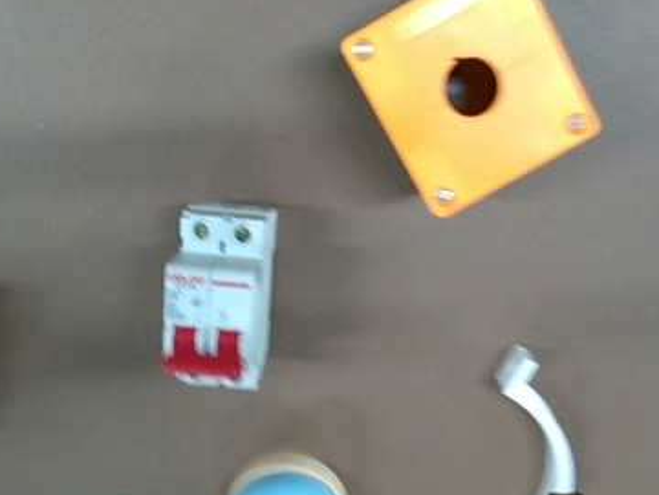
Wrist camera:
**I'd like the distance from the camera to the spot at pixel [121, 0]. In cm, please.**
32.7 centimeters

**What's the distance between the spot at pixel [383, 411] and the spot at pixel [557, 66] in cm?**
19.5 centimeters

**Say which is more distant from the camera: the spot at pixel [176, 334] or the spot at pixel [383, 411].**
the spot at pixel [383, 411]

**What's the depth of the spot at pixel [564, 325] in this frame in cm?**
35.1 centimeters

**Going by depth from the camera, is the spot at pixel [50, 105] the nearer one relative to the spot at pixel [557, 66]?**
no

